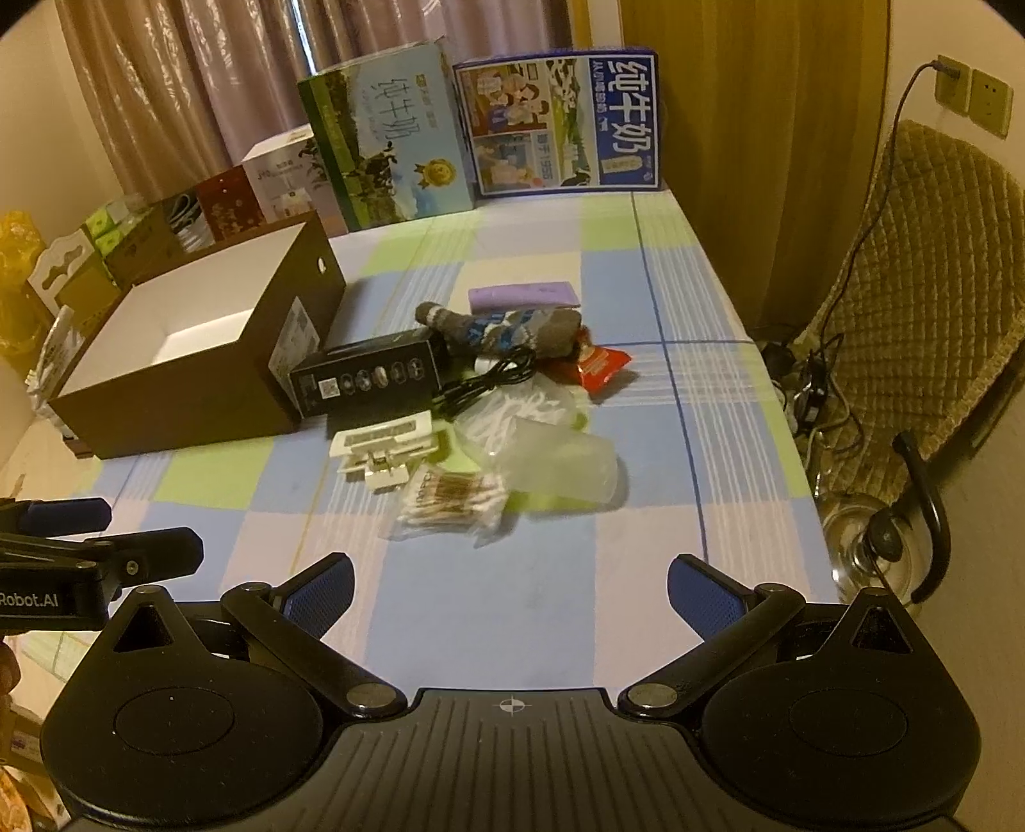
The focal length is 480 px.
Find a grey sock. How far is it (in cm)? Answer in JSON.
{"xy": [507, 330], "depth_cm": 39.1}
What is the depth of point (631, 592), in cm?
28.8
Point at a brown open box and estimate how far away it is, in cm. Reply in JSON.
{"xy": [193, 397], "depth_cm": 37.8}
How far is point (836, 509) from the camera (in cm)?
44.9
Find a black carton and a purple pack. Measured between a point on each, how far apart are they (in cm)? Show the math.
Black carton: at (369, 378), depth: about 37.6 cm
Purple pack: at (523, 296), depth: about 47.0 cm
Gap in the image plane: about 15.9 cm
Depth gap = 47.0 - 37.6 = 9.4 cm
Straight-line distance = sqrt(gap in the image plane^2 + depth gap^2) = sqrt(15.9^2 + 9.4^2) = 18.5 cm
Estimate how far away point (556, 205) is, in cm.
63.3
